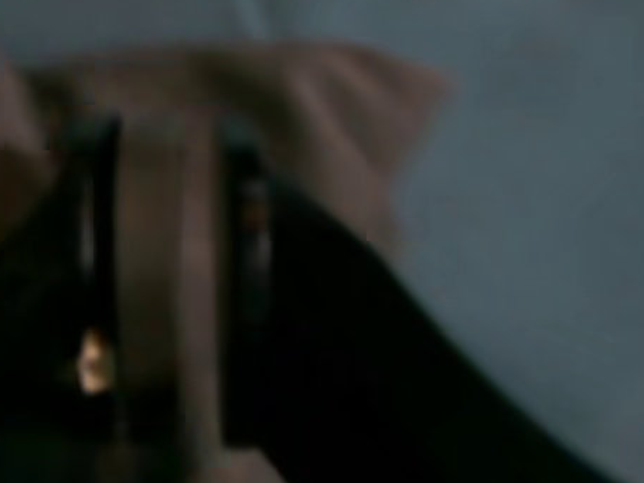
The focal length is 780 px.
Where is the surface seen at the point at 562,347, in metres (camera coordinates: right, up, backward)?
(0.056, -0.025, -0.201)

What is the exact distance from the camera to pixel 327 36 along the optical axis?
0.704 ft

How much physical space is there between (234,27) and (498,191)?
84mm

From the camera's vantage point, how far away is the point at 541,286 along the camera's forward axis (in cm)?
20.3

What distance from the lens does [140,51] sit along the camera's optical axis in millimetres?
217

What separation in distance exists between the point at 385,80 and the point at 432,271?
52 mm

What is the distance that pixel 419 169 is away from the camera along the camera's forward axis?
0.683 ft

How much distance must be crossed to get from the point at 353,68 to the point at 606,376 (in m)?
0.097

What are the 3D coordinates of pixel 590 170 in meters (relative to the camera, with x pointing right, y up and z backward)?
(0.065, 0.018, -0.206)

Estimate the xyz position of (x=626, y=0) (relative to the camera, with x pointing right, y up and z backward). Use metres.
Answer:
(0.075, 0.061, -0.209)

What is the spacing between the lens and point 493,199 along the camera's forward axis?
0.677 ft

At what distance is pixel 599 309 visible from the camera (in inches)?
7.94

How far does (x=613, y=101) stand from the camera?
207mm

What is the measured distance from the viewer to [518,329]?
0.202m

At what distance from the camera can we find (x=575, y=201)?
0.673 ft
